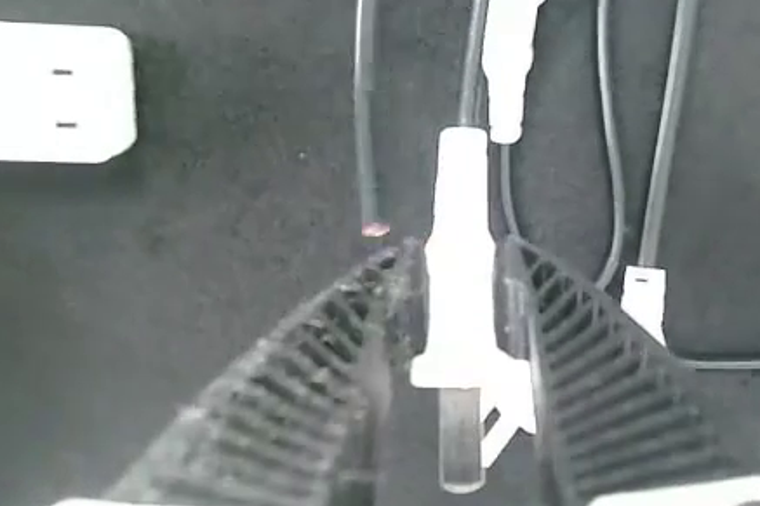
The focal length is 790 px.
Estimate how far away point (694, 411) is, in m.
0.092
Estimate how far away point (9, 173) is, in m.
0.192
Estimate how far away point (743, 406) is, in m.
0.215
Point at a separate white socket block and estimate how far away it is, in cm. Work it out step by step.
Pixel: (35, 91)
Edges: (40, 25), (40, 160)
Apparent span = 160 − 25 = 135 px
Real span ≈ 3.1 cm
Depth = focal length × real span / apparent span = 790 × 3.1 / 135 = 18.1 cm
